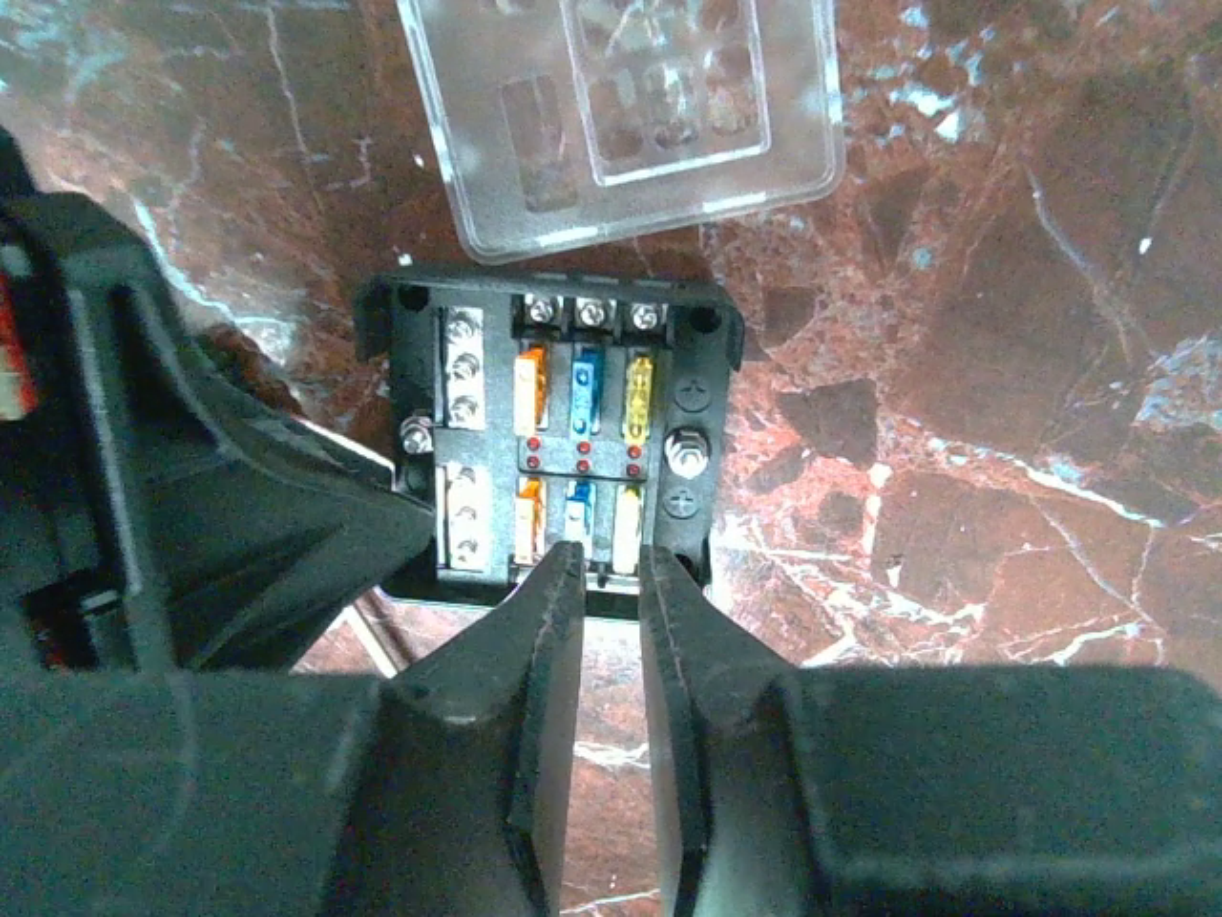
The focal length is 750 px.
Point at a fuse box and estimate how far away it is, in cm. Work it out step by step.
Location: (558, 400)
Opposite edges: (397, 433), (720, 454)
Size in the image = √((720 - 397)² + (454 - 433)²) = 324 px
True size ≈ 8.3 cm
Depth = focal length × true size / size in the image = 750 × 8.3 / 324 = 19.2 cm
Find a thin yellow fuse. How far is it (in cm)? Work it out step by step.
Location: (642, 367)
Opposite edges: (636, 444), (640, 356)
Size in the image = √((640 - 636)² + (444 - 356)²) = 88 px
True size ≈ 2.1 cm
Depth = focal length × true size / size in the image = 750 × 2.1 / 88 = 17.9 cm
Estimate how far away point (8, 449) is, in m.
0.094
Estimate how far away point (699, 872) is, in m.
0.063
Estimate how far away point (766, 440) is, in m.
0.206
